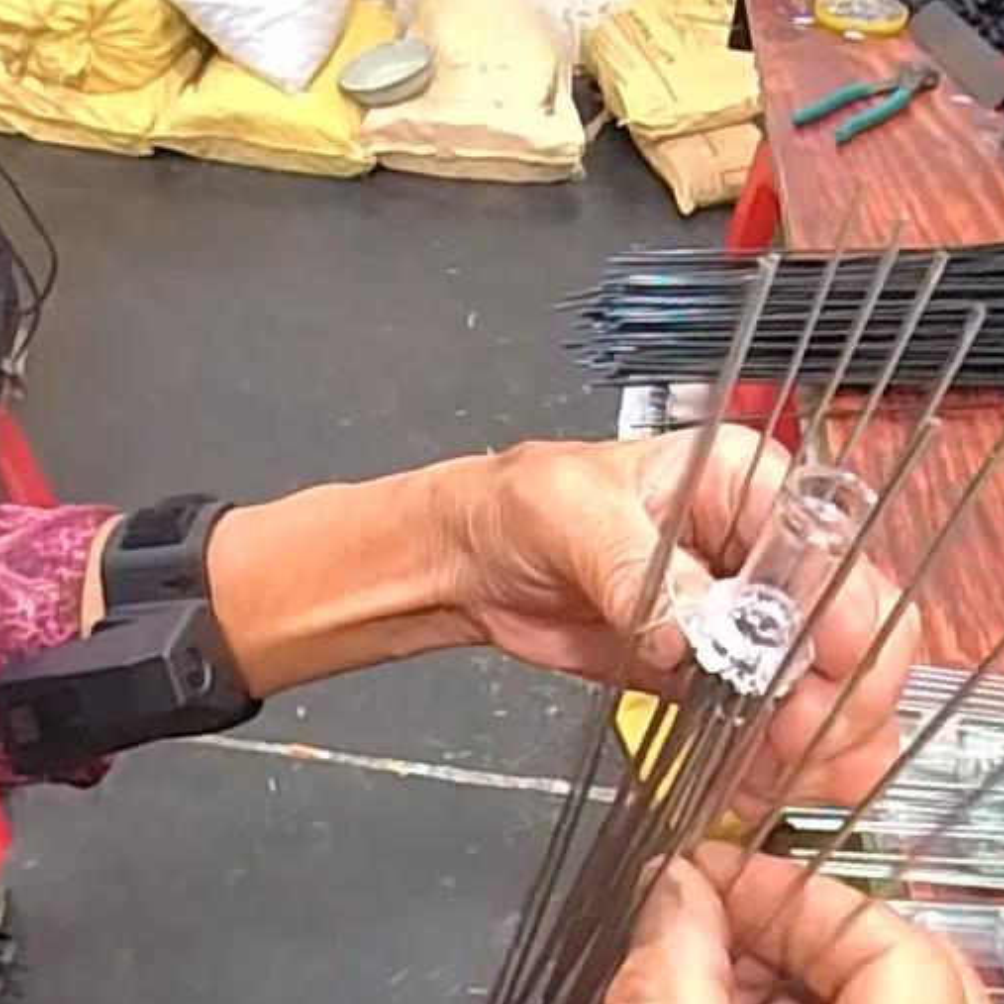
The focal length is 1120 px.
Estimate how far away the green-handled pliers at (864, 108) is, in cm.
91.8
